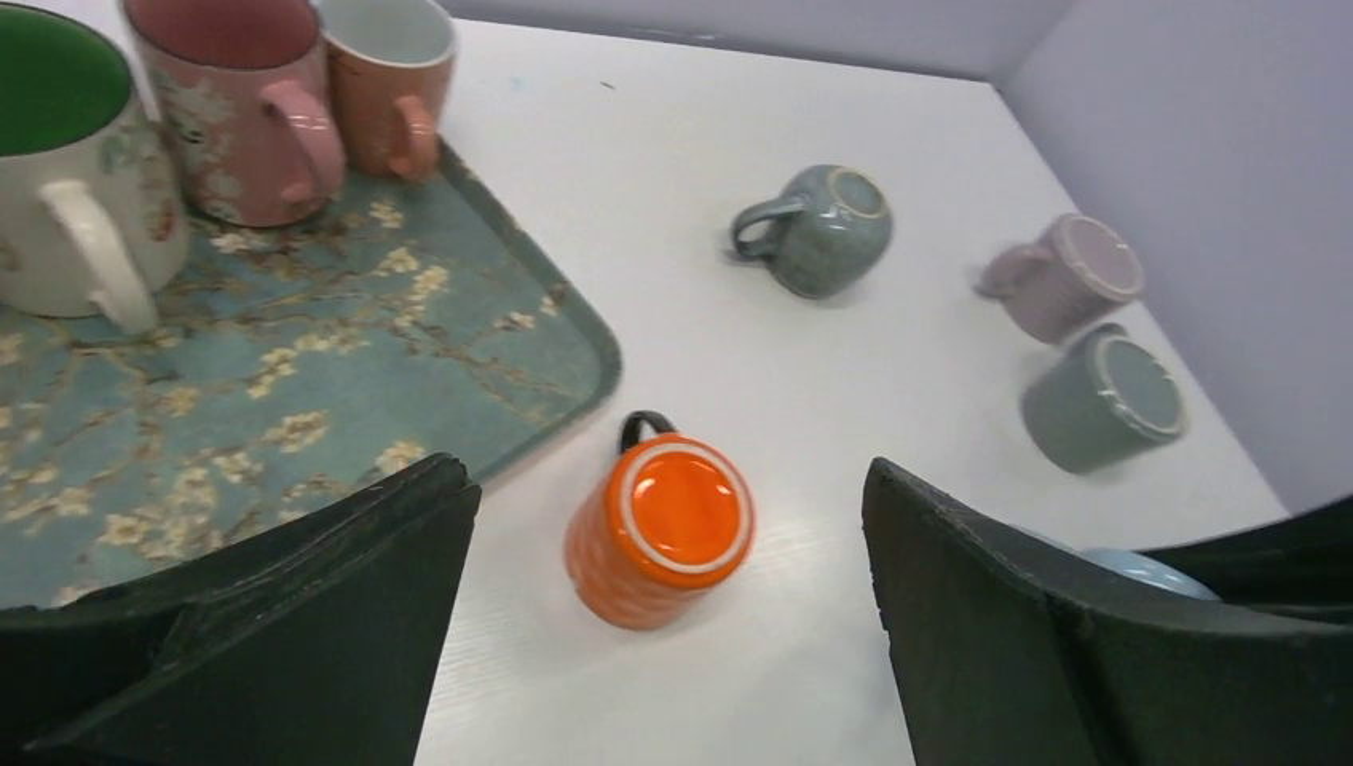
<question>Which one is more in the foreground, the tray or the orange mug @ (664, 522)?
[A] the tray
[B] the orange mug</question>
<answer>B</answer>
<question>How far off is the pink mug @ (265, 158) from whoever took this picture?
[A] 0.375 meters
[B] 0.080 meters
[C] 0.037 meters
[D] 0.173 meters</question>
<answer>A</answer>
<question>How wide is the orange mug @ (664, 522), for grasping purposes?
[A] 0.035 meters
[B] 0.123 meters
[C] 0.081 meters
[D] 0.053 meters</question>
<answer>C</answer>
